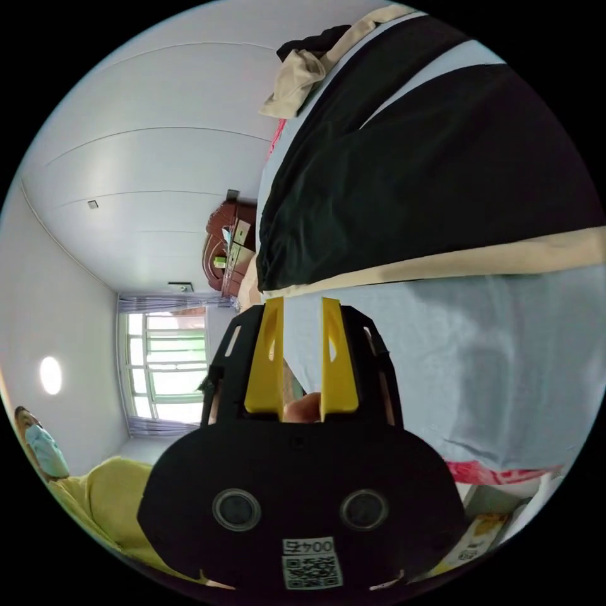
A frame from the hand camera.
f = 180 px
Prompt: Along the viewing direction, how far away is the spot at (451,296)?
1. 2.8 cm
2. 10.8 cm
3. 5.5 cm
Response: 2.

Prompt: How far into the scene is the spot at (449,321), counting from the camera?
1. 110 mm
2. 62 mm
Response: 1.

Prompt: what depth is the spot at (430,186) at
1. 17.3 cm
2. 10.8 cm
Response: 2.

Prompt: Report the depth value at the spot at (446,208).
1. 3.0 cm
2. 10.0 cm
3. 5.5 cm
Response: 2.

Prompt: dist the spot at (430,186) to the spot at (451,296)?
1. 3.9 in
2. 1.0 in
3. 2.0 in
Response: 1.

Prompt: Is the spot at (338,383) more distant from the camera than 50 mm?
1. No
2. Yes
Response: 2.

